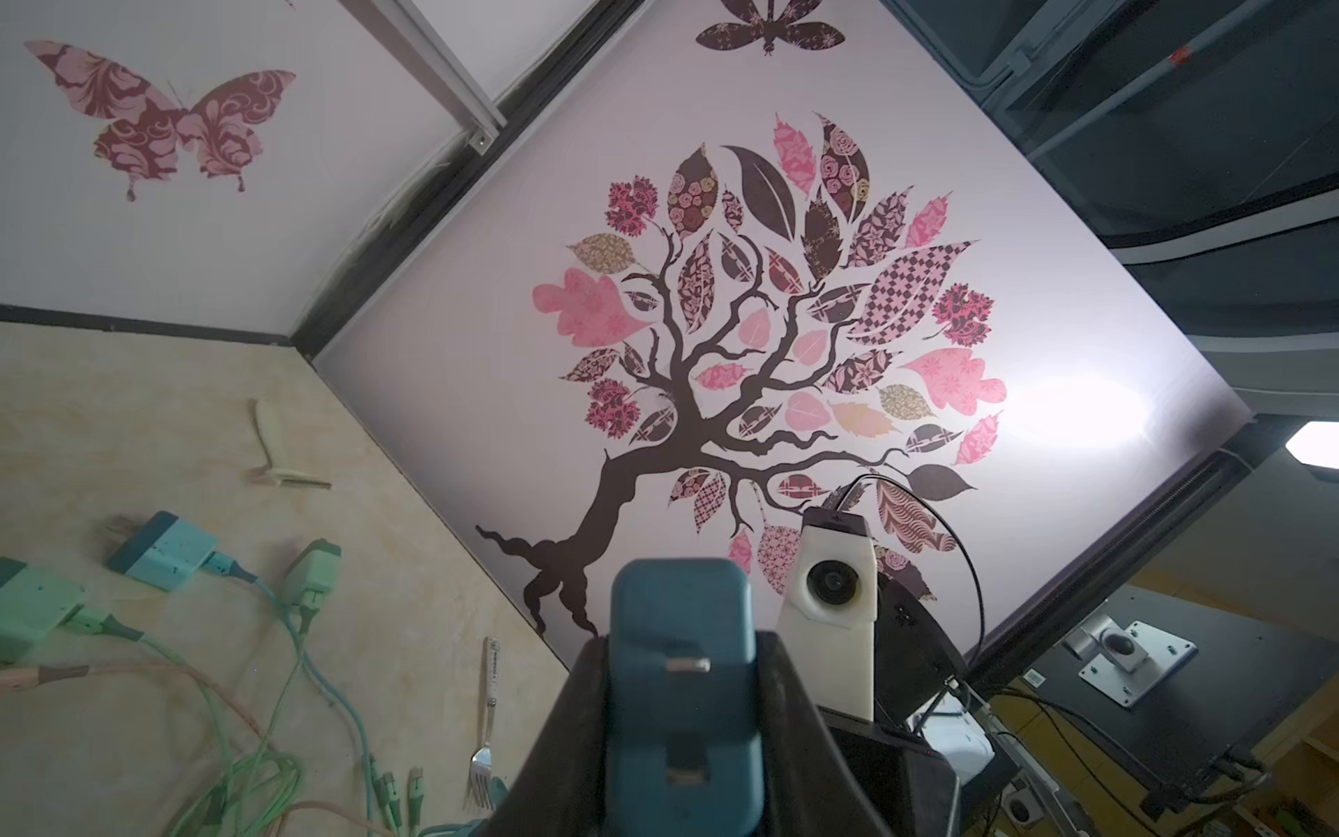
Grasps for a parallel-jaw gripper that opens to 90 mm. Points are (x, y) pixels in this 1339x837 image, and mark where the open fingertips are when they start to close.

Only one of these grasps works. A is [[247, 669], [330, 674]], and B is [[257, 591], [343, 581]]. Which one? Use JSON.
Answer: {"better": "B", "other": "slips"}

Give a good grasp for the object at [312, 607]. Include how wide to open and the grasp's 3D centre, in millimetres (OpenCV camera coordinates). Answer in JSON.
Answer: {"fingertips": [[270, 598], [326, 612]], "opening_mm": 46, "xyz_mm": [-335, 172, 413]}

